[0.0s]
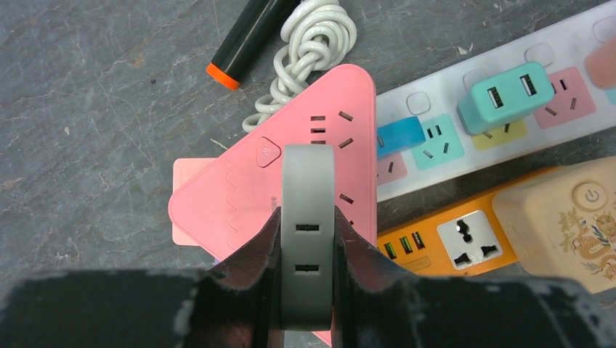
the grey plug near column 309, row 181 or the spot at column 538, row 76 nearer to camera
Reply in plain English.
Checking the grey plug near column 309, row 181 against the spot at column 538, row 76, the one with less depth is the grey plug near column 309, row 181.
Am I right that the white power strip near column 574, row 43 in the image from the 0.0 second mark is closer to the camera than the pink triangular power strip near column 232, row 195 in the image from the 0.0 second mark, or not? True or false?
false
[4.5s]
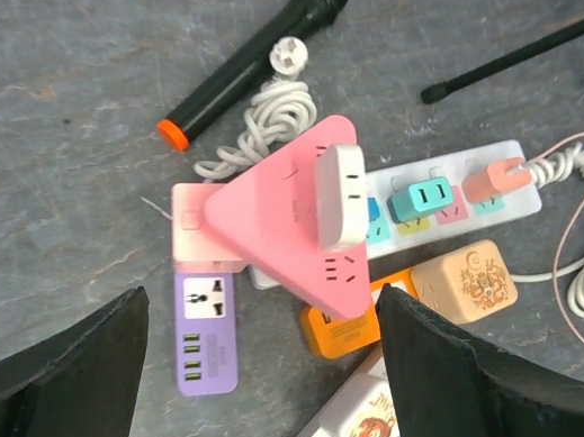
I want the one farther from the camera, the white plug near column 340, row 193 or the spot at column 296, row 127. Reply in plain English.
Of the pair the white plug near column 340, row 193 and the spot at column 296, row 127, the one farther out is the spot at column 296, row 127.
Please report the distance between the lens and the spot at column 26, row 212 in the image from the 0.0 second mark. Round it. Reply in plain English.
The z-distance from the camera to the spot at column 26, row 212 in the image from the 0.0 second mark is 39 centimetres.
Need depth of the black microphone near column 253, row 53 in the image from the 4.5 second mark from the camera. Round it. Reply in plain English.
The distance between the camera and the black microphone near column 253, row 53 in the image from the 4.5 second mark comes out to 46 centimetres.
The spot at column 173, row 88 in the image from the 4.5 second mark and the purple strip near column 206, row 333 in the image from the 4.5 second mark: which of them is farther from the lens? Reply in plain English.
When the spot at column 173, row 88 in the image from the 4.5 second mark and the purple strip near column 206, row 333 in the image from the 4.5 second mark are compared by camera distance, the farther is the spot at column 173, row 88 in the image from the 4.5 second mark.
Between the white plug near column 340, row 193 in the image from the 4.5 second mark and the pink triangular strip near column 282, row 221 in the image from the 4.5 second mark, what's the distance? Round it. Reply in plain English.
The real-world distance between the white plug near column 340, row 193 in the image from the 4.5 second mark and the pink triangular strip near column 282, row 221 in the image from the 4.5 second mark is approximately 6 centimetres.
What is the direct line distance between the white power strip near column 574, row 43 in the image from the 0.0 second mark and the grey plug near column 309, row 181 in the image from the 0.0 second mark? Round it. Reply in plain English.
A string stretched from the white power strip near column 574, row 43 in the image from the 0.0 second mark to the grey plug near column 309, row 181 in the image from the 0.0 second mark would measure 23 centimetres.
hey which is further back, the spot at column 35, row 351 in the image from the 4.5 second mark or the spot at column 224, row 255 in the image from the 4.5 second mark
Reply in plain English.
As for the spot at column 35, row 351 in the image from the 4.5 second mark and the spot at column 224, row 255 in the image from the 4.5 second mark, the farther away is the spot at column 224, row 255 in the image from the 4.5 second mark.
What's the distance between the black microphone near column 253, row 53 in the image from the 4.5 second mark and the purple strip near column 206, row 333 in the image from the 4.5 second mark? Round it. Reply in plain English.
Taking depth into account, the black microphone near column 253, row 53 in the image from the 4.5 second mark and the purple strip near column 206, row 333 in the image from the 4.5 second mark are 26 centimetres apart.
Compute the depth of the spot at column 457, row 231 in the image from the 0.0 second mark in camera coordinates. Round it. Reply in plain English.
Relative to the camera, the spot at column 457, row 231 in the image from the 0.0 second mark sits at a depth of 22 centimetres.
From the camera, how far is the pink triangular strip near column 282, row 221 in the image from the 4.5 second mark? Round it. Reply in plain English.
The depth at the pink triangular strip near column 282, row 221 in the image from the 4.5 second mark is 34 centimetres.
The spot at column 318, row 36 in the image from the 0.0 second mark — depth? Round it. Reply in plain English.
The camera sees the spot at column 318, row 36 in the image from the 0.0 second mark at a depth of 25 centimetres.
